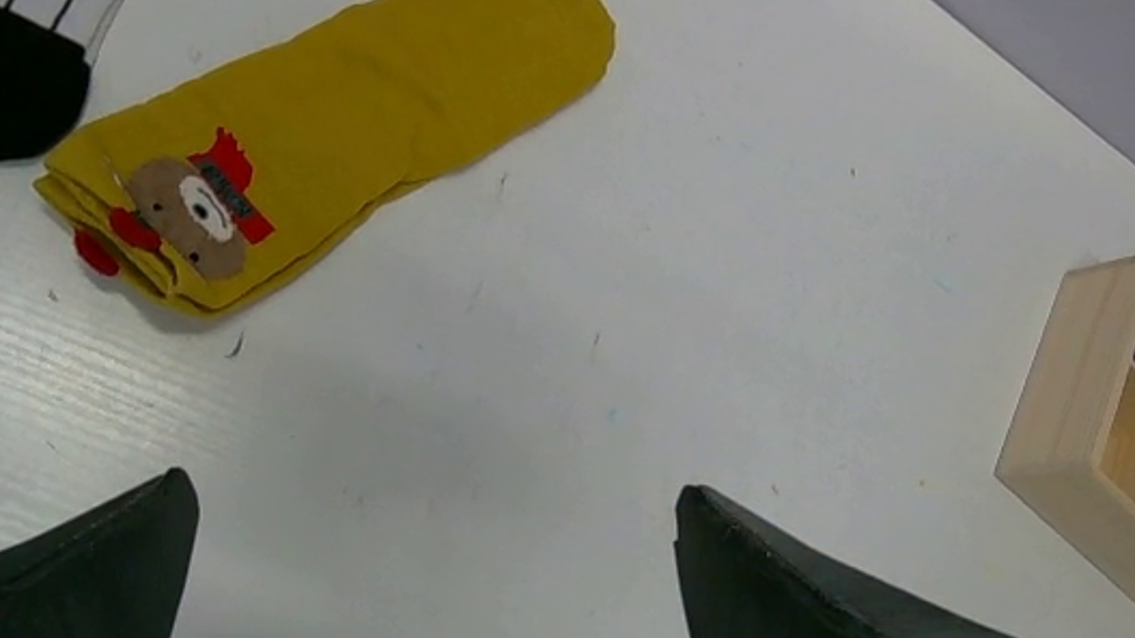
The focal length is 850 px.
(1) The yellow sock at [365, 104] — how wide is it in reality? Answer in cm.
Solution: 8.0
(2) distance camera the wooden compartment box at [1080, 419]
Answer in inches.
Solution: 18.7
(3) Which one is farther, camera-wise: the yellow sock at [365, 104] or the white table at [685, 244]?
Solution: white table
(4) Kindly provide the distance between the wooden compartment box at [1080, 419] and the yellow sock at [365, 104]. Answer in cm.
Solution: 43.3
